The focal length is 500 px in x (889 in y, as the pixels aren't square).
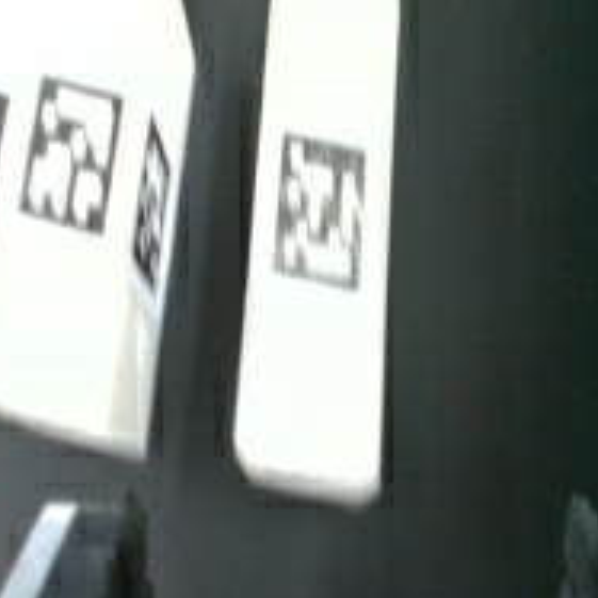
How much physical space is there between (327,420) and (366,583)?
3.7 centimetres

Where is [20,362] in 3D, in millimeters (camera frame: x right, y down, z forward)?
(-57, 7, 108)

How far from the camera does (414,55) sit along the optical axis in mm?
151

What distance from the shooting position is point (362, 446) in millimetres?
103

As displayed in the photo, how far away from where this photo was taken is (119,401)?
0.11m

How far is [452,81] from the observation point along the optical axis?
150 mm

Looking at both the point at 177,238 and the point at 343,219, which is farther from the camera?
the point at 177,238

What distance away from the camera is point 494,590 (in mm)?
128

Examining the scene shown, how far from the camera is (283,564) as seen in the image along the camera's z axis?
0.13 metres

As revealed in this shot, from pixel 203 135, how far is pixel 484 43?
86 millimetres

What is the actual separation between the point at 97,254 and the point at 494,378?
102 mm

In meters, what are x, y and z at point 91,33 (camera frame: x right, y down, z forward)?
(-0.048, -0.035, 0.119)

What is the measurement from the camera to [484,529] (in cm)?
13.1

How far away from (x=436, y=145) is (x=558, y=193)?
0.04 metres

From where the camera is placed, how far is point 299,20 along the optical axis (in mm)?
121

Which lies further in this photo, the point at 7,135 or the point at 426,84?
the point at 426,84

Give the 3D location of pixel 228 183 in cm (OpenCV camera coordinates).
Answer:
(-2.0, -1.8, 14.4)

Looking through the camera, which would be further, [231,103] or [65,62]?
[231,103]

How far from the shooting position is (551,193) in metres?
0.14

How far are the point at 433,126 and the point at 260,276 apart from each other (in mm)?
66
